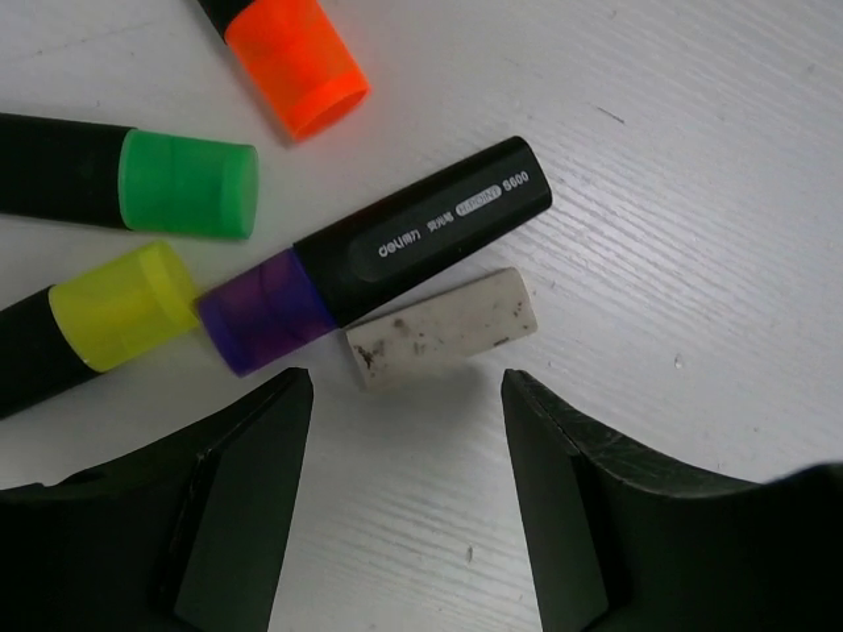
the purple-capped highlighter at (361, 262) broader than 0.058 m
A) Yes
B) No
B
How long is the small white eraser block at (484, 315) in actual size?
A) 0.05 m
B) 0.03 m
A
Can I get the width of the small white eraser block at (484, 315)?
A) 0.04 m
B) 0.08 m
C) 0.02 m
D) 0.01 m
C
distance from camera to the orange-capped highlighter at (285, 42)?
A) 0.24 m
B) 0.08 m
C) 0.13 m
C
